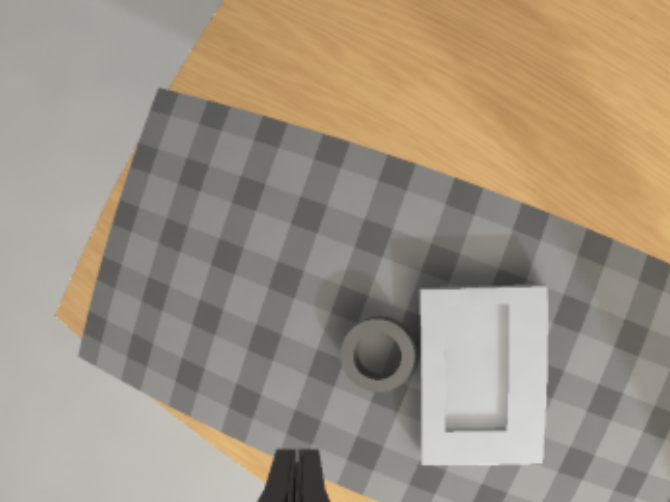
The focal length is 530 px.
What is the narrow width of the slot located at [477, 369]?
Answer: Approx. 1.6 inches.
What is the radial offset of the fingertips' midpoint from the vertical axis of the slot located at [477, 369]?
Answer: Approx. 2.6 inches.
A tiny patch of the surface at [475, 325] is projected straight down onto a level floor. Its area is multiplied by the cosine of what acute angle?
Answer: Approx. 0°.
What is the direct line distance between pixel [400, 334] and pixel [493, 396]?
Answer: Approx. 2.9 inches.
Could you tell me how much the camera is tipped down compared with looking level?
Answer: Approx. 78°.
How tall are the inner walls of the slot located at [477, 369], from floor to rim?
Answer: Approx. 0.3 inches.
